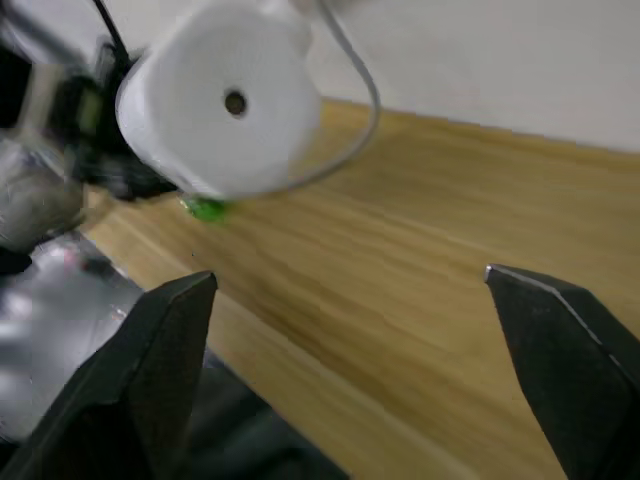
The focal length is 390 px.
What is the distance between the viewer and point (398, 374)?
0.966ft

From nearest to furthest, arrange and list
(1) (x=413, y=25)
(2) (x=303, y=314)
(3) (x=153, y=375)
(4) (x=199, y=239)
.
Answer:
(3) (x=153, y=375) → (1) (x=413, y=25) → (2) (x=303, y=314) → (4) (x=199, y=239)

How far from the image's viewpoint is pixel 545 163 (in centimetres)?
29.7

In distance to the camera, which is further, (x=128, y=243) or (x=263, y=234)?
(x=128, y=243)

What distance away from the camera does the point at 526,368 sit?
0.083 metres

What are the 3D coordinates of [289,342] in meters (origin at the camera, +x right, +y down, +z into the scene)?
(-0.029, 0.092, 0.356)

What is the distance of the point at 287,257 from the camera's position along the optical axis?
1.285 feet

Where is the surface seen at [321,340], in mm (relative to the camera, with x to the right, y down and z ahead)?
(0, 86, 340)

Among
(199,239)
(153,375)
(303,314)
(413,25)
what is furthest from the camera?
(199,239)

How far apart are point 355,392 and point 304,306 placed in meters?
0.091

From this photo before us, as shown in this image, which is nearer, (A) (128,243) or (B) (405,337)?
(B) (405,337)

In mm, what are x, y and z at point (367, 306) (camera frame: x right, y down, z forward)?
(39, 55, 329)

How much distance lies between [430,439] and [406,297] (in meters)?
0.103

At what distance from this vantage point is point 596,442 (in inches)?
2.43

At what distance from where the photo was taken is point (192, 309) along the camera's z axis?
0.082 meters

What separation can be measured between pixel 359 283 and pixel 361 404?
98mm

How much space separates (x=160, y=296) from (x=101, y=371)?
0.022m

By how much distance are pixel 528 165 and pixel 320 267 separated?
0.195m

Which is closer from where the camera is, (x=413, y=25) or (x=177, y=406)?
(x=177, y=406)

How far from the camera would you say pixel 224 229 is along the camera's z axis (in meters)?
0.452

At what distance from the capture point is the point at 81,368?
0.211ft

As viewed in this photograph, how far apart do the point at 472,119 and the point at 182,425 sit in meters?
0.335

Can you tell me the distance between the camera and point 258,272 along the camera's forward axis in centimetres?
40.4
